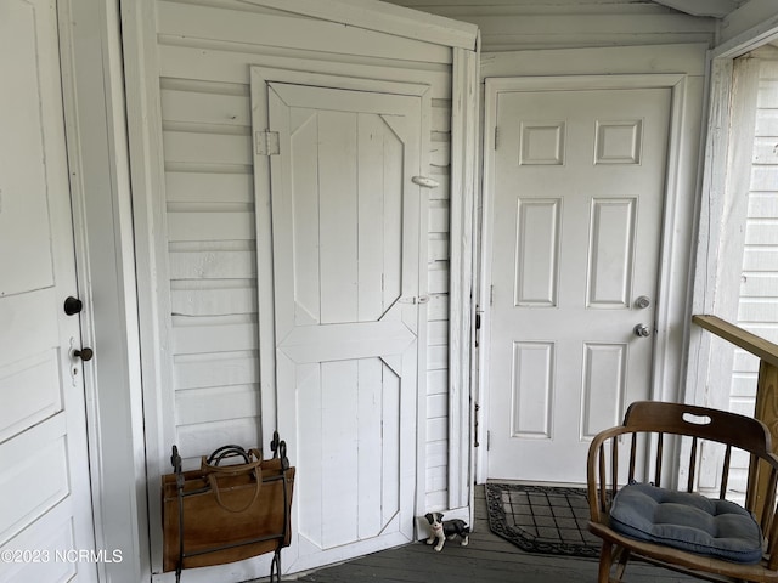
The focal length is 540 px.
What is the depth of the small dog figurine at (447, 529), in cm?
233.0
